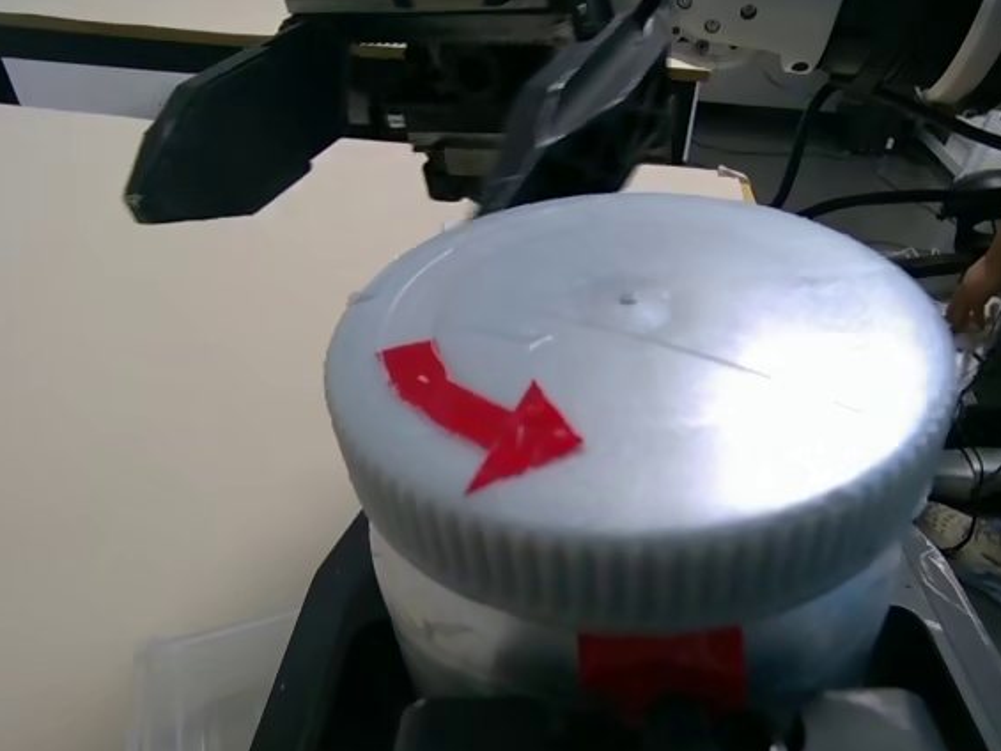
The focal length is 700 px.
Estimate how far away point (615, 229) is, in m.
0.086
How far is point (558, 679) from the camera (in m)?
0.066
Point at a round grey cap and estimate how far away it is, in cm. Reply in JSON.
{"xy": [697, 436], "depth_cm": 6.0}
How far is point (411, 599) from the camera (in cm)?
7.2
